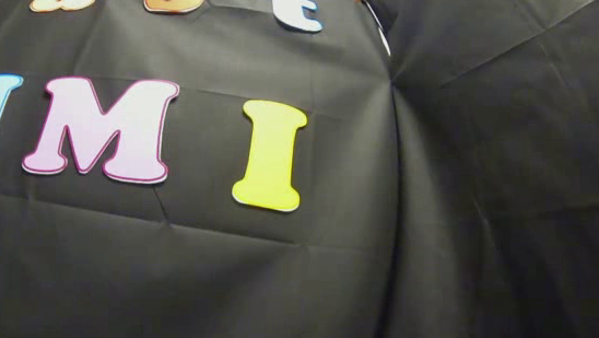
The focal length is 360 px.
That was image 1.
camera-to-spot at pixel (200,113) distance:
0.90 meters
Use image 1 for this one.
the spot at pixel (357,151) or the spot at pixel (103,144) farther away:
the spot at pixel (357,151)
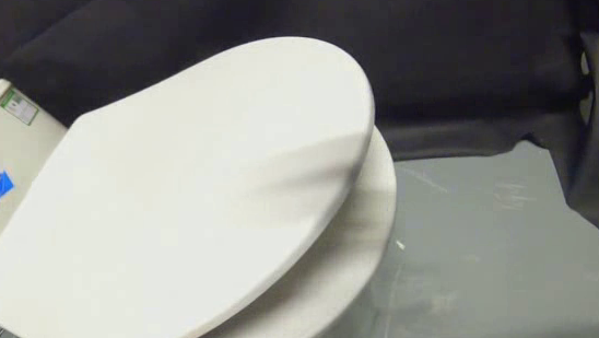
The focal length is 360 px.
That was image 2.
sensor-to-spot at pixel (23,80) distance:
0.65 meters
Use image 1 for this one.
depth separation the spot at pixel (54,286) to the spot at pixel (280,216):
0.25 meters
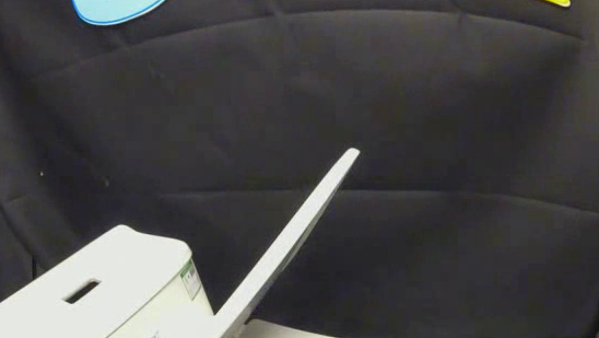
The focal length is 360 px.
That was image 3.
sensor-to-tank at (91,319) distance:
0.36 meters
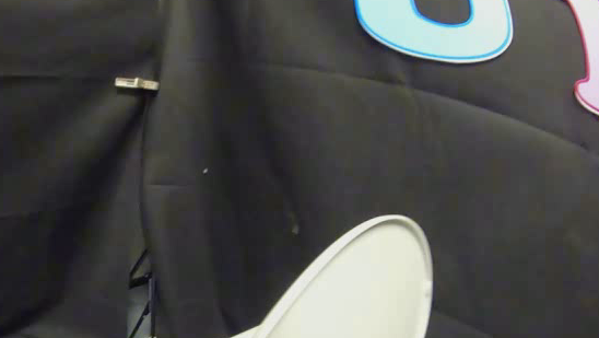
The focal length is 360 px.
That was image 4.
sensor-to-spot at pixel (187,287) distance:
0.97 meters
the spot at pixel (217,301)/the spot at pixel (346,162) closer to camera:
the spot at pixel (346,162)
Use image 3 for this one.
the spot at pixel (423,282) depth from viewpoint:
0.73 meters
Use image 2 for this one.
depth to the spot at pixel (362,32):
0.61 meters
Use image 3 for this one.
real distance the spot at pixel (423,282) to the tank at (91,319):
0.66 meters
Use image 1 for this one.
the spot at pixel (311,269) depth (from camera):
0.83 meters
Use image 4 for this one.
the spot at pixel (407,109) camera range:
0.65 meters
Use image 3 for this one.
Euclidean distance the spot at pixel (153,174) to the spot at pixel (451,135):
0.67 meters
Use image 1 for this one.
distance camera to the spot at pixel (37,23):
0.89 meters
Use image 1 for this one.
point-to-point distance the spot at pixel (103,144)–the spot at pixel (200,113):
0.26 meters
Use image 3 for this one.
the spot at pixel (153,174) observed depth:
0.81 meters
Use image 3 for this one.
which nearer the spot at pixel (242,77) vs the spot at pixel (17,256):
the spot at pixel (242,77)
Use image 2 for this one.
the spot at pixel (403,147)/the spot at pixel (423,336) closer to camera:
the spot at pixel (423,336)
